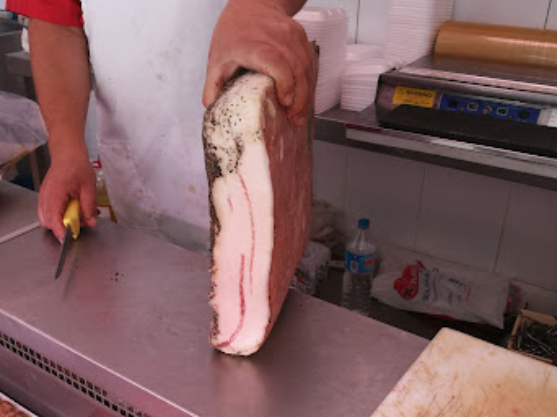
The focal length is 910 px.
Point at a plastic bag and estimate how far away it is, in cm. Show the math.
Pixel: (440, 287)
Edges: (378, 272), (505, 303)
Size in the image = √((505 − 378)² + (303 − 272)²) = 131 px
Physical size ≈ 29.7 cm
Distance from the camera = focal length × physical size / size in the image = 910 × 29.7 / 131 = 206.3 cm
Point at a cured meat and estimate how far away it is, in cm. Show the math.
Pixel: (253, 210)
Edges: (249, 354), (259, 74)
Size in the image = √((259 − 249)² + (354 − 74)²) = 280 px
Physical size ≈ 27.5 cm
Distance from the camera = focal length × physical size / size in the image = 910 × 27.5 / 280 = 89.4 cm
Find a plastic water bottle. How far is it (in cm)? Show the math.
Pixel: (359, 271)
Edges: (357, 311), (364, 219)
Size in the image = √((364 − 357)² + (311 − 219)²) = 92 px
Physical size ≈ 21.6 cm
Distance from the camera = focal length × physical size / size in the image = 910 × 21.6 / 92 = 213.7 cm
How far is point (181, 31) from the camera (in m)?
1.301
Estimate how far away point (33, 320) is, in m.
1.005
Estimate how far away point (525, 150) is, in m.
1.582
